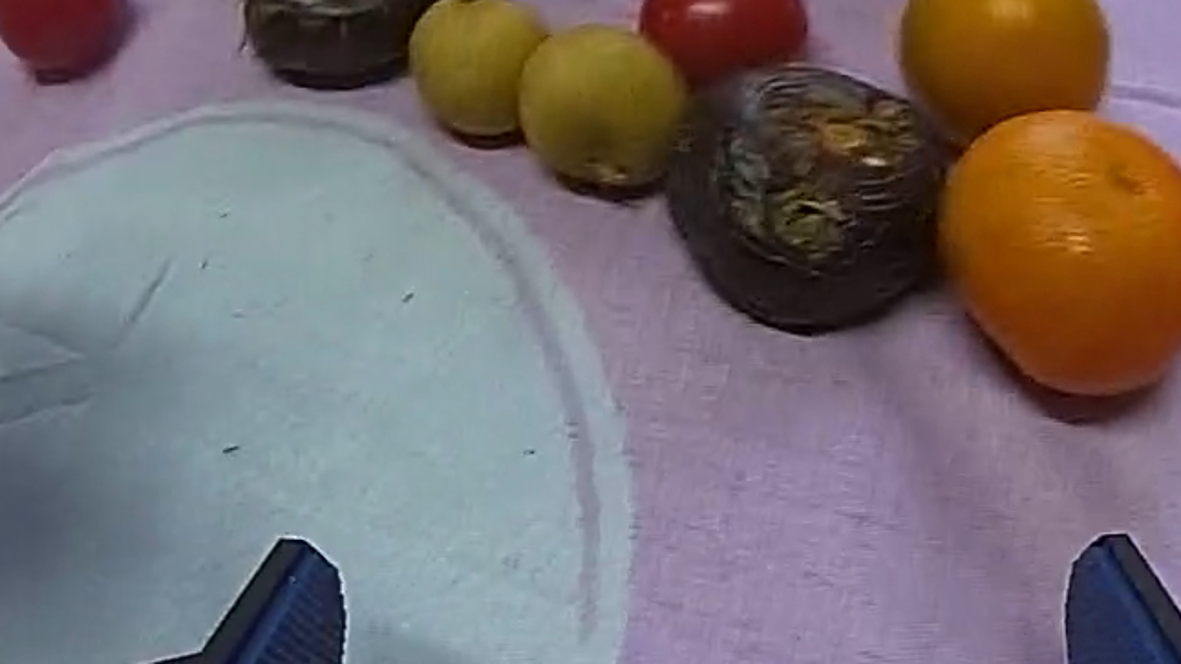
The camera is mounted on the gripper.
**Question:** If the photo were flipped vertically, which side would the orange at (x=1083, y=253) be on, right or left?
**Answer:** Right

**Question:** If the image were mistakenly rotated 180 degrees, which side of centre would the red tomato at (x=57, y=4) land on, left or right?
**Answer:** Right

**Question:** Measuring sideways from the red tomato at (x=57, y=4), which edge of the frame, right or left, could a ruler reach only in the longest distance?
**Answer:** Right

